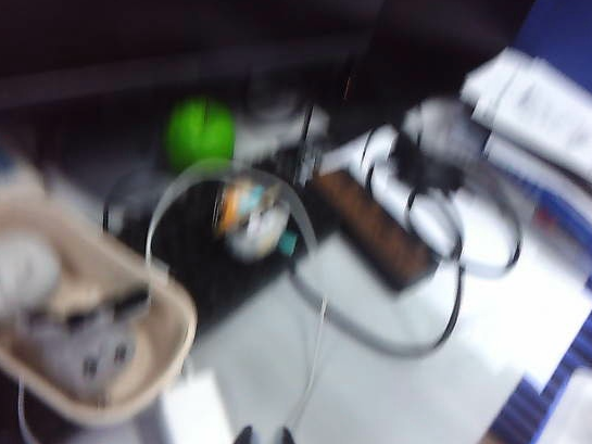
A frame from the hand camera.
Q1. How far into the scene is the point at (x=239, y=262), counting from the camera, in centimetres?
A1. I'd estimate 49.1 cm.

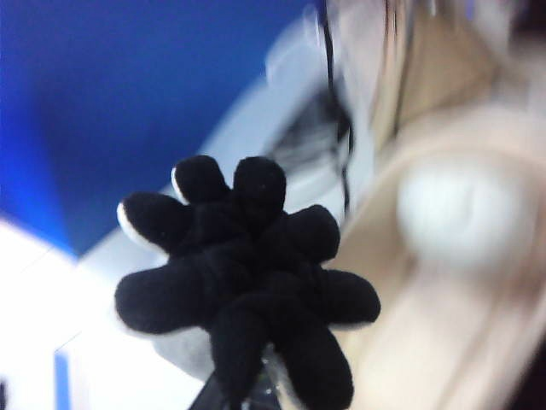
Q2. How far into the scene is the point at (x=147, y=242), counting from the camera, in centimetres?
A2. I'd estimate 10.9 cm.

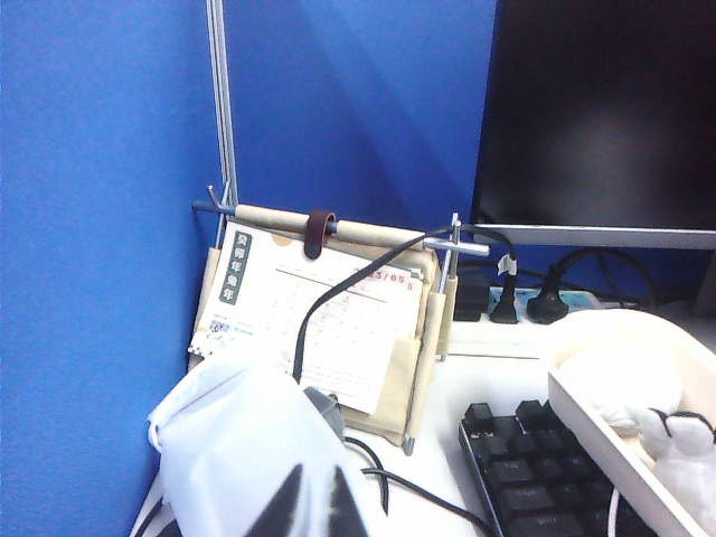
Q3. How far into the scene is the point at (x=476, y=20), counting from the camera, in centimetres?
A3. I'd estimate 48.1 cm.

